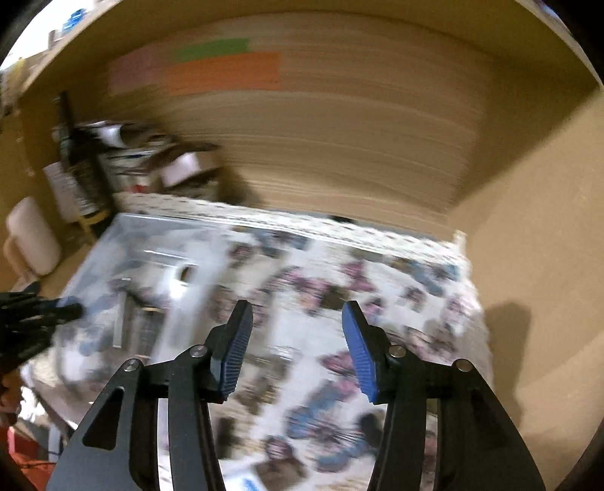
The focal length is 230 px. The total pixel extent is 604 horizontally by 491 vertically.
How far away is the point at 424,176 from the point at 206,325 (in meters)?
0.38

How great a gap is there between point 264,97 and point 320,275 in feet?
0.91

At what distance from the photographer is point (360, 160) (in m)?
0.34

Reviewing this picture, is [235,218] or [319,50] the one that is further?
[235,218]

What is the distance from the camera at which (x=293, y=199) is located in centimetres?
41.6

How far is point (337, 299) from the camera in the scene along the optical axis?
0.905 ft

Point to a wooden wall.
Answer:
(529,264)

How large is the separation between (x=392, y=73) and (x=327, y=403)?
40.5 centimetres

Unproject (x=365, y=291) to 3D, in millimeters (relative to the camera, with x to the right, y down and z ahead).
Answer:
(88, 52, 285)

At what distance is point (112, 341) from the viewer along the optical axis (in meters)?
0.20

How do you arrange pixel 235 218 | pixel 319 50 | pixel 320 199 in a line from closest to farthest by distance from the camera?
pixel 319 50 < pixel 235 218 < pixel 320 199

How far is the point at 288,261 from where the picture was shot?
31.6 centimetres

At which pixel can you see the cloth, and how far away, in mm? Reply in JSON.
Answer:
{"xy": [396, 302], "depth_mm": 273}

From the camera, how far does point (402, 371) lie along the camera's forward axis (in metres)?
0.06

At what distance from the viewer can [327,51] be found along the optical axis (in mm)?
231

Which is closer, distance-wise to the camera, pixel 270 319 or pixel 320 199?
pixel 270 319

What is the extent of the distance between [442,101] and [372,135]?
0.13 m

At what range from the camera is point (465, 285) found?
10.00 inches

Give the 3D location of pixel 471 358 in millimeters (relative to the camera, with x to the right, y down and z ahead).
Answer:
(215, 132, 203)
